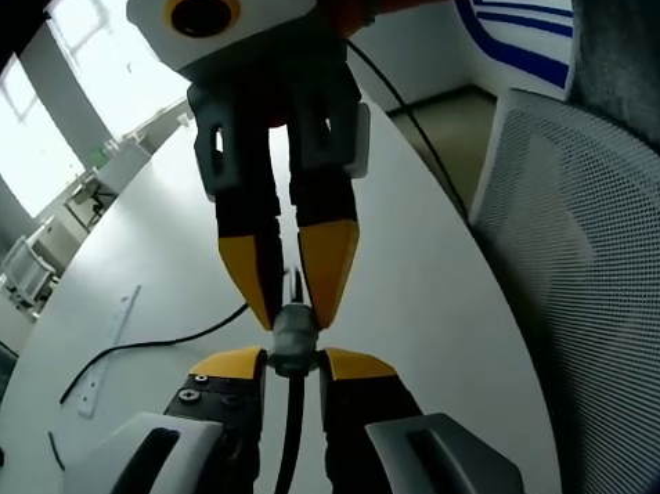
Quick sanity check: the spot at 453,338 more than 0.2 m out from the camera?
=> Yes
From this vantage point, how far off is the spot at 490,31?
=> 138 cm
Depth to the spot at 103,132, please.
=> 226 cm
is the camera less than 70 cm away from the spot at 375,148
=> Yes
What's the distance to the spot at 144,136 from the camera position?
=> 234 cm
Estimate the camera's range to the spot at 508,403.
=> 19 cm
